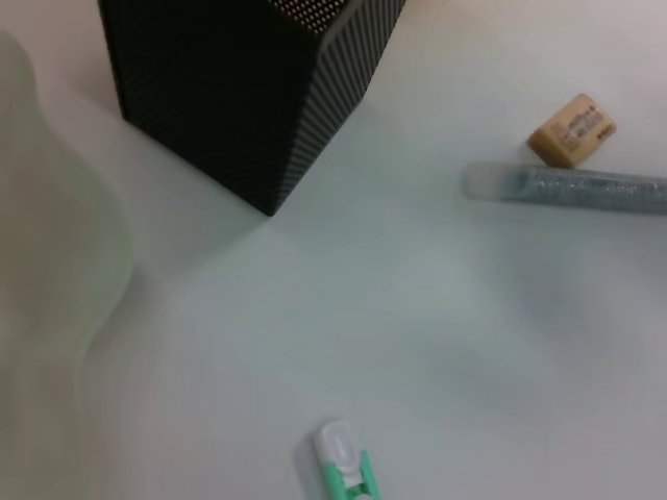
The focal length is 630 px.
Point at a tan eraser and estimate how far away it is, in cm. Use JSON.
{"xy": [572, 129], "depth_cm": 27.9}
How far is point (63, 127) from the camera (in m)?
0.25
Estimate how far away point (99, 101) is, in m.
0.25
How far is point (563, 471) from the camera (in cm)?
23.7
